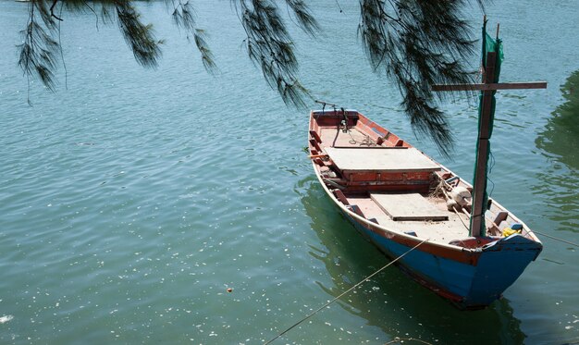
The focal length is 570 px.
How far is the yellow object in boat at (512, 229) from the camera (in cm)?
759.4
